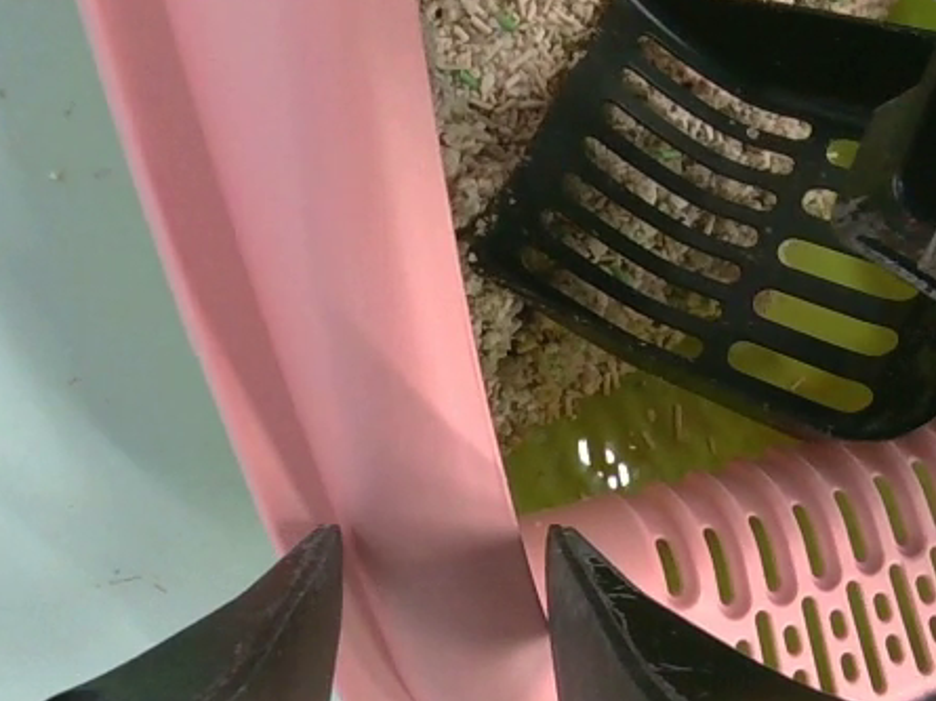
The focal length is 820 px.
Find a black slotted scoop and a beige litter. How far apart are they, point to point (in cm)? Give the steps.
Black slotted scoop: pixel (661, 213), depth ≈ 22.7 cm
Beige litter: pixel (507, 11), depth ≈ 20.9 cm
Gap in the image plane ≈ 6.4 cm
Depth gap = 22.7 - 20.9 = 1.8 cm
Total distance = sqrt(gap in the image plane^2 + depth gap^2) = sqrt(6.4^2 + 1.8^2) = 6.6 cm
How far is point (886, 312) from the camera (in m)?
0.20
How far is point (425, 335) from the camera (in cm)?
11.8
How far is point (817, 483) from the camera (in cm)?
18.7
